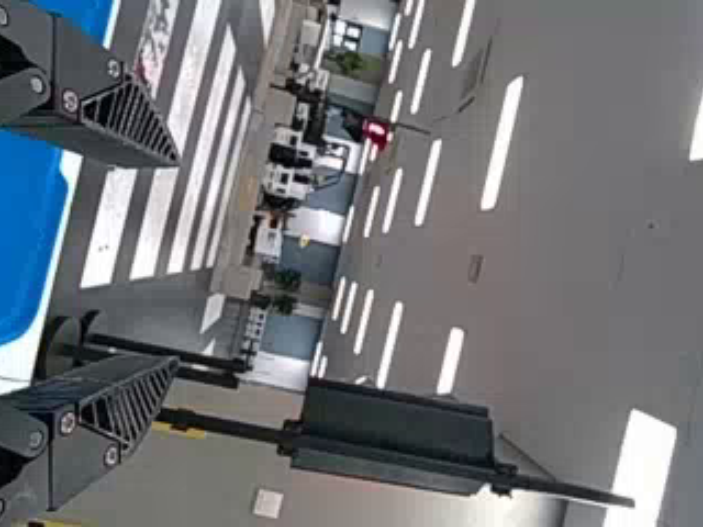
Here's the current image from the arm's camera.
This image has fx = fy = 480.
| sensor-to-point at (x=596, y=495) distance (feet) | 5.5 |
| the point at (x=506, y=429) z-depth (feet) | 10.5 |
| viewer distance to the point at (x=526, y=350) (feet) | 10.5 |
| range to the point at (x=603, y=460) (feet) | 7.6 |
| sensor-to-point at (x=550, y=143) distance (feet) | 11.6 |
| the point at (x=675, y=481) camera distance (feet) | 6.3 |
